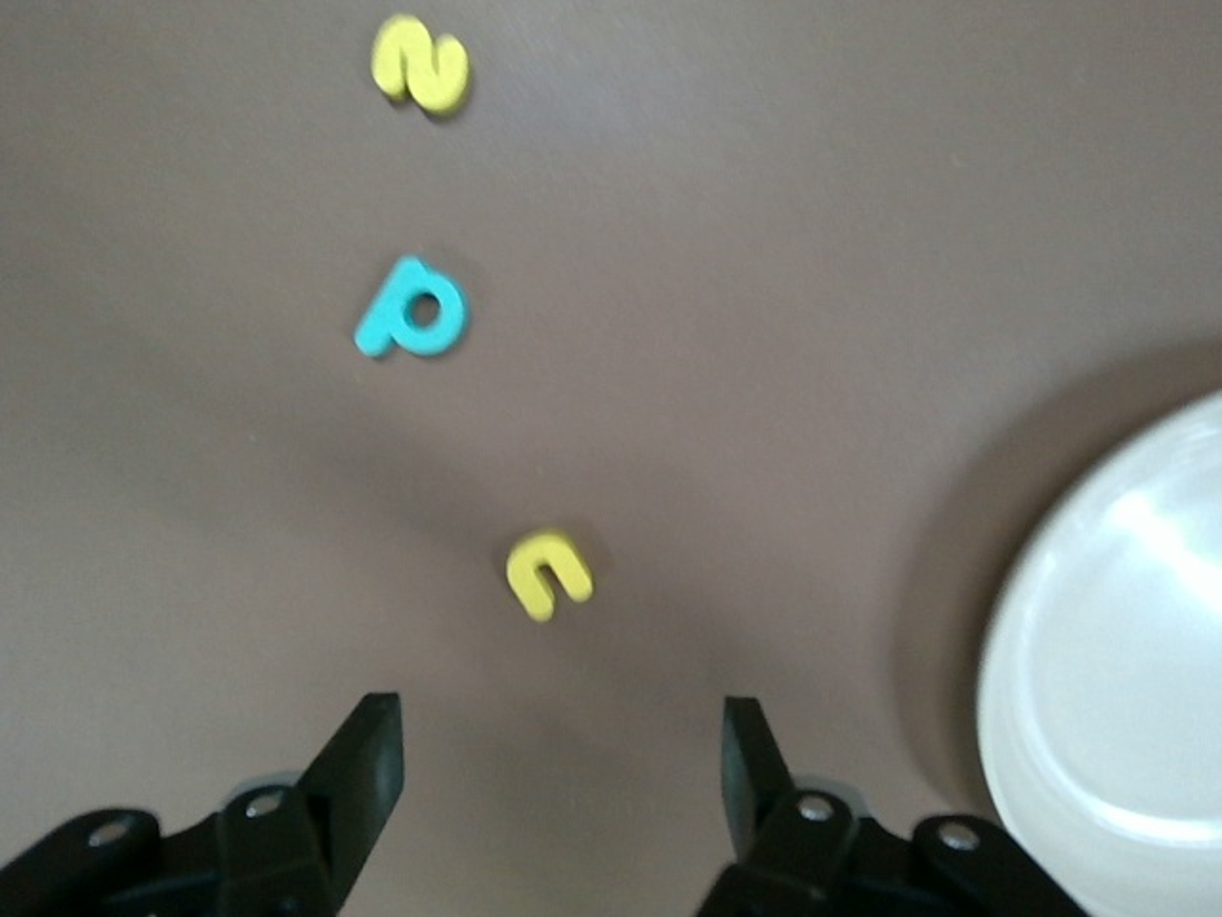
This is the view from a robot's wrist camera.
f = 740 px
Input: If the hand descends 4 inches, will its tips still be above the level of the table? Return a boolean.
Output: False.
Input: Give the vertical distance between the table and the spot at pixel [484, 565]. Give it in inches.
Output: 0.0 inches.
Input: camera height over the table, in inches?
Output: 9.0 inches.
